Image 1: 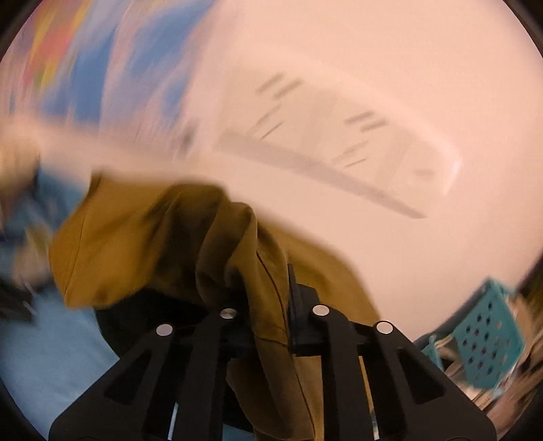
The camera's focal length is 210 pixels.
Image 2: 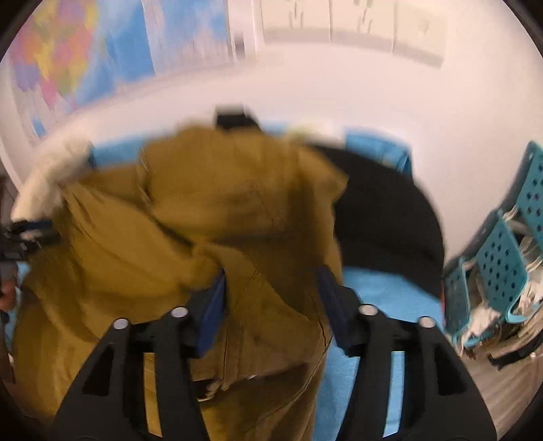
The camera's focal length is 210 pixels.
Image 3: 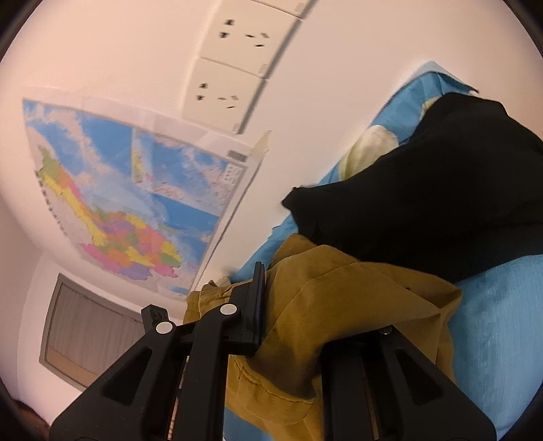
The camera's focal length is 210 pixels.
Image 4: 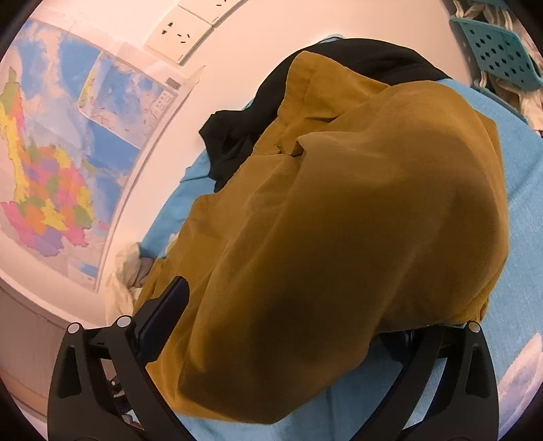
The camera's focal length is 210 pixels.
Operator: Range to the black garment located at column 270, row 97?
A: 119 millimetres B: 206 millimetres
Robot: B
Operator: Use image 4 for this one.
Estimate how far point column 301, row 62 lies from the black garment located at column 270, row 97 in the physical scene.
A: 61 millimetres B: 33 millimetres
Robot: A
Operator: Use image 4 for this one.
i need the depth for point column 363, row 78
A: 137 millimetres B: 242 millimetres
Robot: A
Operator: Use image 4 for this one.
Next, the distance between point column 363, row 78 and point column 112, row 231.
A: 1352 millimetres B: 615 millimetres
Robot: B
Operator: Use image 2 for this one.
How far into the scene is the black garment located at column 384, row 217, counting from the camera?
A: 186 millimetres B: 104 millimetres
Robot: A
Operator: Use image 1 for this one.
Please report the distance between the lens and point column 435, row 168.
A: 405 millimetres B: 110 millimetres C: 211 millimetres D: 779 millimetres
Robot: C
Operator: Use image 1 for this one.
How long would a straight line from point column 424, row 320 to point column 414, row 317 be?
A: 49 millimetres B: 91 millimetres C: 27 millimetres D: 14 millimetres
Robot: A
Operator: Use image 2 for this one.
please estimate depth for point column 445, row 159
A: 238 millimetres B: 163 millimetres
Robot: A
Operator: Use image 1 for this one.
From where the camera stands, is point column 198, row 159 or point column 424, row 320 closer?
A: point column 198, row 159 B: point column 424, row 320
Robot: A
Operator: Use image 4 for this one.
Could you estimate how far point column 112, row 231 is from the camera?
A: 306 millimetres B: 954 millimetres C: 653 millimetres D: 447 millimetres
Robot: D
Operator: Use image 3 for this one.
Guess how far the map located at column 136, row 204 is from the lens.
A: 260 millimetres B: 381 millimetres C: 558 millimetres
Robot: B
